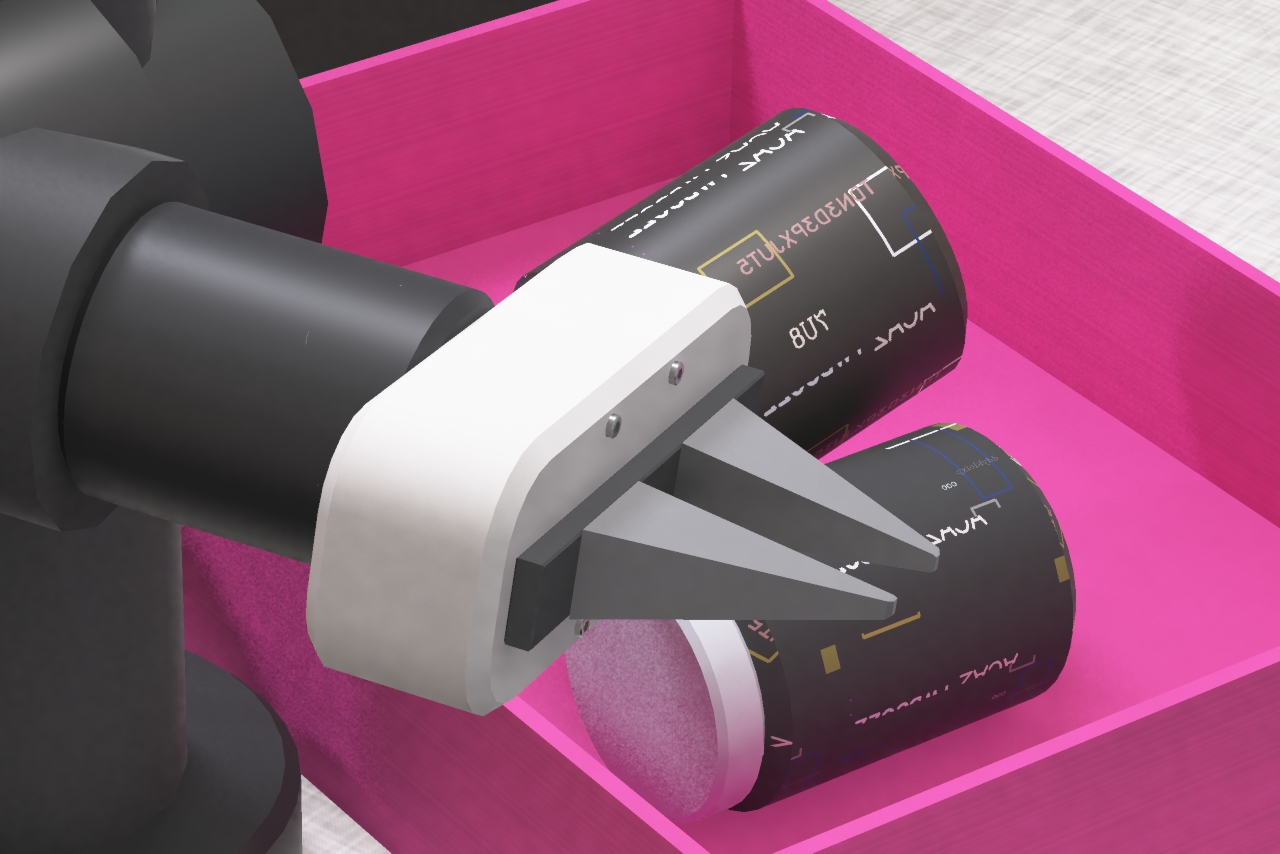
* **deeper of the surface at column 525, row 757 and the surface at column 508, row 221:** surface at column 508, row 221
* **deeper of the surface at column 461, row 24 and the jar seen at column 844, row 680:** surface at column 461, row 24
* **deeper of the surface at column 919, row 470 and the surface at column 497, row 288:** surface at column 497, row 288
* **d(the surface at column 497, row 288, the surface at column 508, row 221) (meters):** 0.04
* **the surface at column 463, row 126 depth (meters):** 1.68
